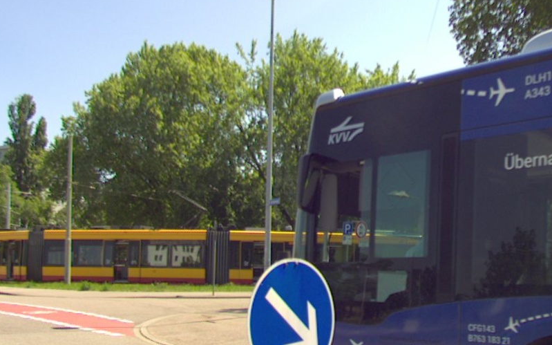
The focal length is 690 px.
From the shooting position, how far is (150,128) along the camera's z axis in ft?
173

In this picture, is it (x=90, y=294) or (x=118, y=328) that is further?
(x=90, y=294)

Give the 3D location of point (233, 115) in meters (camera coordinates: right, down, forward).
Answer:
(-3.17, -4.07, 53.37)

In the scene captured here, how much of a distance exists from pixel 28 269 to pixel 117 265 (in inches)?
217

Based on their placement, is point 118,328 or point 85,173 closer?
point 118,328

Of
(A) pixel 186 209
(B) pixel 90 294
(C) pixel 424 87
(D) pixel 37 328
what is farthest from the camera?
(A) pixel 186 209

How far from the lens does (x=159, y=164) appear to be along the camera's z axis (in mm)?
52730

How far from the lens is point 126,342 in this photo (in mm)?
13916

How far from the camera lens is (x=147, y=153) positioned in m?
52.8

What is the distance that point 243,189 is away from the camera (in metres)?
55.6

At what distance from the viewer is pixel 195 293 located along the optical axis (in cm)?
3324

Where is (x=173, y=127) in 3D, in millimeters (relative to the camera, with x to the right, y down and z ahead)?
(-7522, -3133, 52578)

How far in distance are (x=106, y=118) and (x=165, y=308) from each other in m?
33.6

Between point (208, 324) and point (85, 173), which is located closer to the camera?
point (208, 324)

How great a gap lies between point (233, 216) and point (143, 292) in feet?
65.6

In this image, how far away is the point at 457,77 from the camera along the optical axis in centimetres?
462

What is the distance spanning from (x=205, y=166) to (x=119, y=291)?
2505 cm

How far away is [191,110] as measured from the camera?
185 ft

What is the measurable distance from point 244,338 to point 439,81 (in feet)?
32.9

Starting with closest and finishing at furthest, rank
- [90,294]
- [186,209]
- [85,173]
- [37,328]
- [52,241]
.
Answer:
[37,328] < [90,294] < [52,241] < [186,209] < [85,173]

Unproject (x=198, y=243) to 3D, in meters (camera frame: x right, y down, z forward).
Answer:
(-4.30, 3.90, 38.94)

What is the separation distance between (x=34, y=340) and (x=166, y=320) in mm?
6009

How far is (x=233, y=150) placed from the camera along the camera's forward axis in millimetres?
52775
